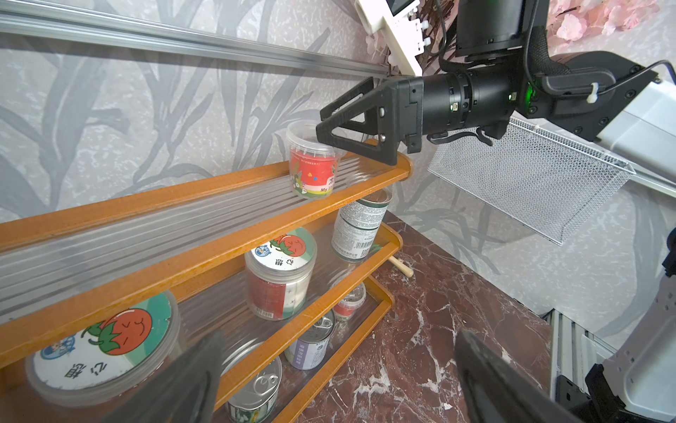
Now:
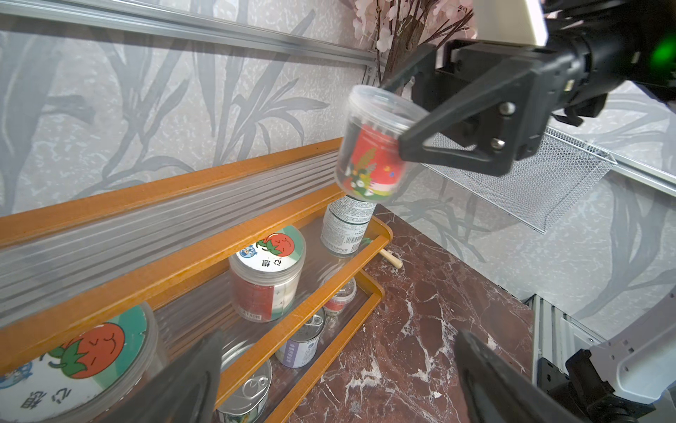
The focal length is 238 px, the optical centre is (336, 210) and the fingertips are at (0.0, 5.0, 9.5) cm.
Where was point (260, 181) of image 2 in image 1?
[275, 186]
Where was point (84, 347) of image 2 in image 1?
[117, 328]
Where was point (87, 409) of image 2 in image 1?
[119, 381]
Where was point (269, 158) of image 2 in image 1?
[284, 164]
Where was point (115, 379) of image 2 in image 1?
[144, 357]
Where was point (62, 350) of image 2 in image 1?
[99, 330]
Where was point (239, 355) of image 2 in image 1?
[251, 351]
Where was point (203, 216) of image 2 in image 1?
[223, 216]
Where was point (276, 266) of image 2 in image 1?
[288, 265]
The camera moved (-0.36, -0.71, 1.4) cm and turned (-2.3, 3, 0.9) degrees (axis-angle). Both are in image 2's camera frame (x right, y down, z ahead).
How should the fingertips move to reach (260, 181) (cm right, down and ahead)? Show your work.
Match in image 1: (275, 186)
Lens distortion: small
Without the rotation = (275, 186) rotated by (2.3, -3, -0.9) degrees = (261, 177)
Shift in y = 177 - 181 = -4 px, too small to triangulate
Depth by eye ≈ 26.7 cm
Right of the camera ≈ -8.6 cm
Down from the camera ≈ -3.0 cm
From the fingertips = (right, down, depth) - fingertips = (-8.6, -3.0, 26.7) - (0.0, 5.0, 9.5) = (-8.6, -8.0, 17.2) cm
Would the fingertips close on that exact spot? no
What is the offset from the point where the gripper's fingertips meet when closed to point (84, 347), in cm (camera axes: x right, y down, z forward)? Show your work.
Match in image 1: (117, 328)
Lens distortion: small
Without the rotation = (117, 328) rotated by (2.3, -3, -0.9) degrees = (99, 326)
Shift in y = 326 - 347 = -21 px
Pixels from centre = 326 - 210 = 116 px
Depth = (focal length × move down - pixels from centre × move ahead) / shift = (238 × (-0.71) - 116 × 1.4) / (-21) = (-168.98 - 162.4) / (-21) = -331.38 / (-21) = 15.8 cm
Right of the camera ≈ -16.9 cm
Down from the camera ≈ 8.6 cm
From the fingertips = (right, down, depth) - fingertips = (-16.9, 8.6, 15.8) - (0.0, 5.0, 9.5) = (-16.9, 3.6, 6.3) cm
Would the fingertips close on that exact spot? no
